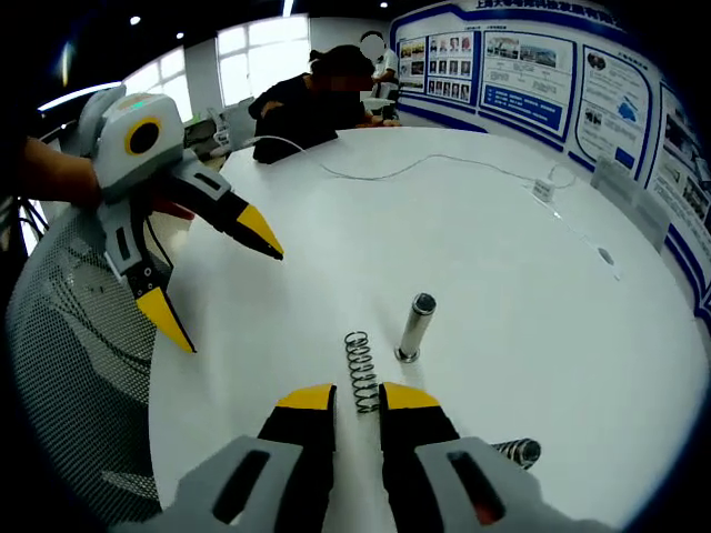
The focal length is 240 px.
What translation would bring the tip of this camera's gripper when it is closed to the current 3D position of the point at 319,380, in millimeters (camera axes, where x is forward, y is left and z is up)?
(12, 30, -5)

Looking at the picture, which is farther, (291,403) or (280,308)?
(280,308)

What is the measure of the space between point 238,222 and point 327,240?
0.100m

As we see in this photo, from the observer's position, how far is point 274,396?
0.128 metres

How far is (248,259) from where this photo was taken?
219 mm

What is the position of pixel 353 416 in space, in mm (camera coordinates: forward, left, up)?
(121, 3, -84)

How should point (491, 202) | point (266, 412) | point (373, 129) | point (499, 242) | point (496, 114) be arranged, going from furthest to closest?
point (496, 114), point (373, 129), point (491, 202), point (499, 242), point (266, 412)

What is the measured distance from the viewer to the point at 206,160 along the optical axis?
3321mm

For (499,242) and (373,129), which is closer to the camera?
(499,242)

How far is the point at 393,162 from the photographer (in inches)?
15.51

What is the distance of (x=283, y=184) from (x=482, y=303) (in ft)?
1.061

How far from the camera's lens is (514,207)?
294 mm

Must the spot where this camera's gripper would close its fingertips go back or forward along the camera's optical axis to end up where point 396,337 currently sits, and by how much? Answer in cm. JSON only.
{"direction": "forward", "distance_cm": 3.3}

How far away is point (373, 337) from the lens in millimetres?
160

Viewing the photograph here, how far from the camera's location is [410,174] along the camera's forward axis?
1.160 feet

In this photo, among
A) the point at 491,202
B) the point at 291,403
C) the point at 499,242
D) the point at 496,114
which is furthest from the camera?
the point at 496,114

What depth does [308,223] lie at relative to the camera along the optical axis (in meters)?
0.257

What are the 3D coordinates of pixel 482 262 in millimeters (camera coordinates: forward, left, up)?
(209, -121, 12)

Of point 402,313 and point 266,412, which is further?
point 402,313

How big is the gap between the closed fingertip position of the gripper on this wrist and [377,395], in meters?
0.014

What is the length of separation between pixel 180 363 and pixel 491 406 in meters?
0.230

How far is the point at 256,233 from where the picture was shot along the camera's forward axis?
157mm

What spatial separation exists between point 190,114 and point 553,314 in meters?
5.069

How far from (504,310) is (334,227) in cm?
18.9

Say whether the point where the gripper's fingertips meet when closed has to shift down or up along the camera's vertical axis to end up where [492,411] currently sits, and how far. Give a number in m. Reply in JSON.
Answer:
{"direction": "down", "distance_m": 0.026}

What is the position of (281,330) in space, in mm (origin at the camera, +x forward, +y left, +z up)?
(163, 58, -41)

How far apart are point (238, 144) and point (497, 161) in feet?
3.836
